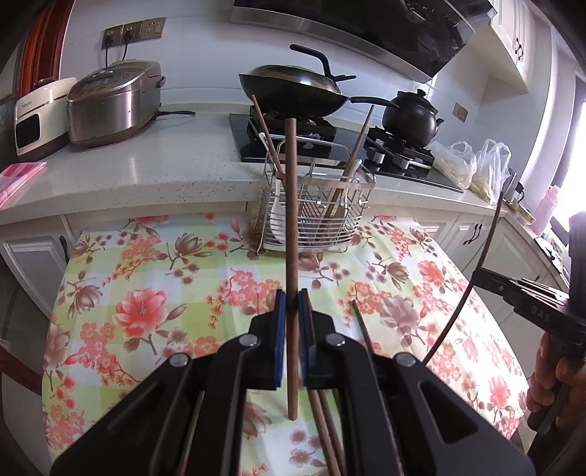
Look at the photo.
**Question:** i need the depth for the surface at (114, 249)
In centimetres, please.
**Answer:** 29.6 centimetres

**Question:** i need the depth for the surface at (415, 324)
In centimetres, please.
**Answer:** 31.0 centimetres

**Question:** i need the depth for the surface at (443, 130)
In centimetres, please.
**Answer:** 108.3 centimetres

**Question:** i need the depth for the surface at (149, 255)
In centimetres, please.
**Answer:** 30.8 centimetres

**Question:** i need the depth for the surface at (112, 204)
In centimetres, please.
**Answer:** 27.9 centimetres

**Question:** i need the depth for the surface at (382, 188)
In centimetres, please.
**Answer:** 44.3 centimetres

